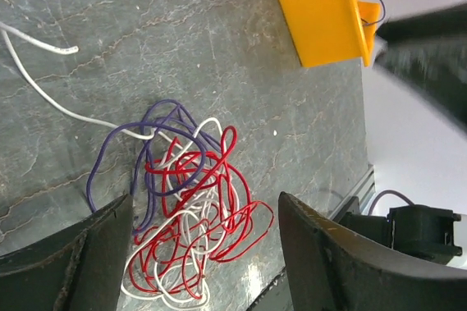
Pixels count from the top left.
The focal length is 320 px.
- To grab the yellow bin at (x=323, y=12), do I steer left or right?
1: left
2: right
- 2
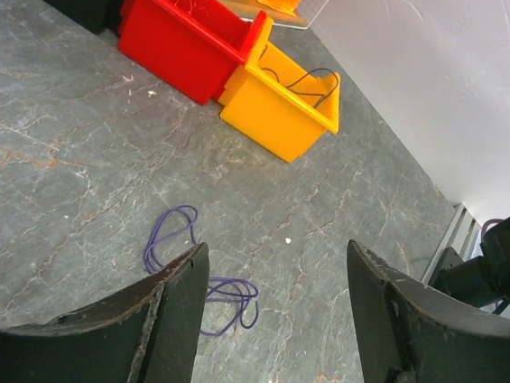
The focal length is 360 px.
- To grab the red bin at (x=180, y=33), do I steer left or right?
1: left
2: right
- 1
